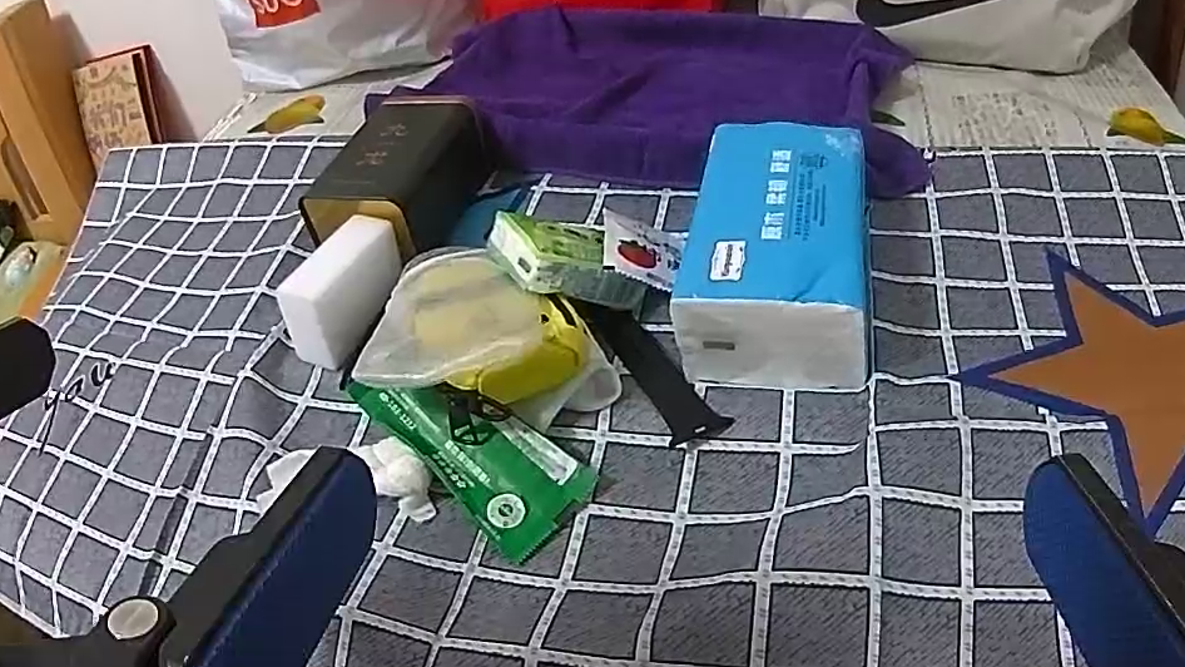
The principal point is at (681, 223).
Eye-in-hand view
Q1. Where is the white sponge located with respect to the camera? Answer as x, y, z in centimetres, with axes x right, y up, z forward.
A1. [-19.6, -3.6, 37.7]

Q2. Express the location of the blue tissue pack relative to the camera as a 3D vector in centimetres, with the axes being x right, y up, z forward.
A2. [3.1, -2.9, 33.8]

